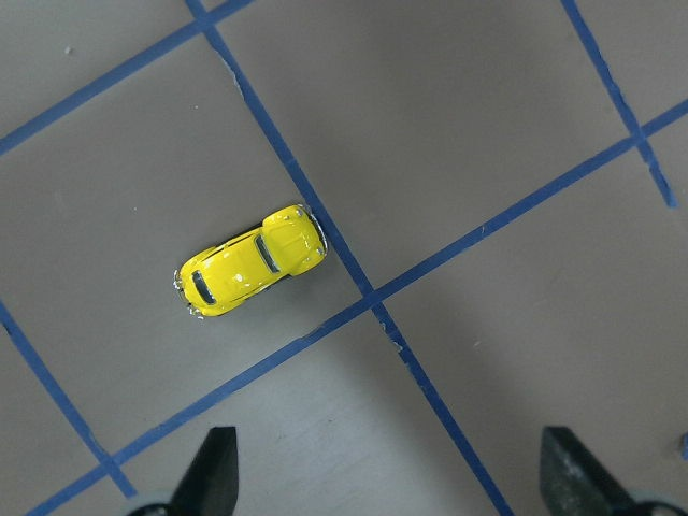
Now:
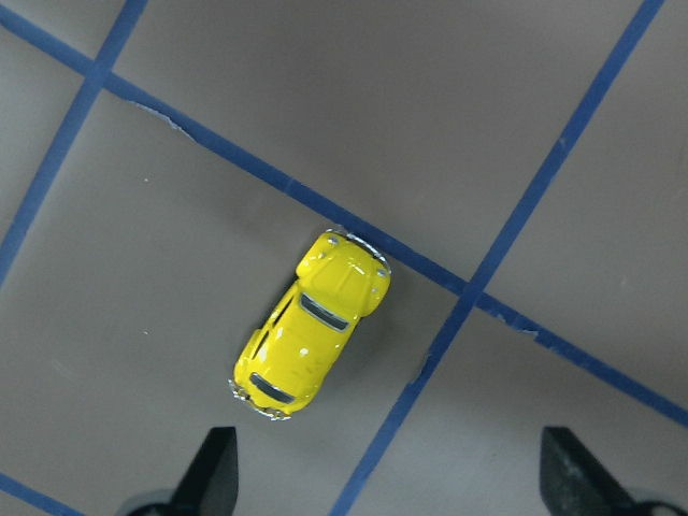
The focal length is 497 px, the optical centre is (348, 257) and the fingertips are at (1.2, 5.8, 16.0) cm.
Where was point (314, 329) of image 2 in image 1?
[255, 261]
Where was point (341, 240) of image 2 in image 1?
[304, 215]
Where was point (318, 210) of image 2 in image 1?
[300, 188]
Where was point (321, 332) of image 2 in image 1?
[259, 267]
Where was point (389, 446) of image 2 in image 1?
[260, 377]
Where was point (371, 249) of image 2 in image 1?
[321, 232]
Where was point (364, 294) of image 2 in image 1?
[300, 258]
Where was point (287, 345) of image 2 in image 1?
[230, 263]
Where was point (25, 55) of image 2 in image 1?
out of view
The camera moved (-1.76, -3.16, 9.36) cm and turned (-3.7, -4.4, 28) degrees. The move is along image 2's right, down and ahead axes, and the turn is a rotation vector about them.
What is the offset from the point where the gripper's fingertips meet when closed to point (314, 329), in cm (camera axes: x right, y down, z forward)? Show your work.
Match in image 1: (255, 261)
Lens distortion: small
Corrected for the turn = (255, 261) rotated by (3.7, 4.4, -28) degrees = (298, 264)
Shift in y = 264 - 329 = -65 px
Pixels from centre = 264 - 257 = 7 px
Depth = (focal length * move down - pixels from centre * move ahead) / shift = (497 * (-3.16) - 7 * 9.36) / (-65) = (-1570.52 - 65.52) / (-65) = -1636.04 / (-65) = 25.2 cm
Right of the camera = (x - centre x) * depth / focal length = (314 - 348) * 25.2 / 497 = -1.7 cm
Down from the camera = (y - centre y) * depth / focal length = (329 - 257) * 25.2 / 497 = 3.7 cm
From the fingertips = (right, down, depth) - fingertips = (-1.7, 3.7, 25.2) - (1.2, 5.8, 16.0) = (-2.9, -2.1, 9.2) cm
Would the fingertips close on that exact spot? no
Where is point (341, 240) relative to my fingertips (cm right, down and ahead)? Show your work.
Match in image 1: (304, 215)
Lens distortion: small
Corrected for the turn = (304, 215) rotated by (3.7, 4.4, -28) degrees = (318, 201)
Shift in y = 201 - 240 = -39 px
Pixels from centre = 201 - 257 = -56 px
Depth = (focal length * move down - pixels from centre * move ahead) / shift = (497 * (-3.16) - (-56) * 9.36) / (-39) = (-1570.52 - (-524.16)) / (-39) = -1046.36 / (-39) = 26.8 cm
Right of the camera = (x - centre x) * depth / focal length = (341 - 348) * 26.8 / 497 = -0.4 cm
Down from the camera = (y - centre y) * depth / focal length = (240 - 257) * 26.8 / 497 = -0.9 cm
From the fingertips = (right, down, depth) - fingertips = (-0.4, -0.9, 26.8) - (1.2, 5.8, 16.0) = (-1.6, -6.7, 10.8) cm
Would the fingertips close on that exact spot? no
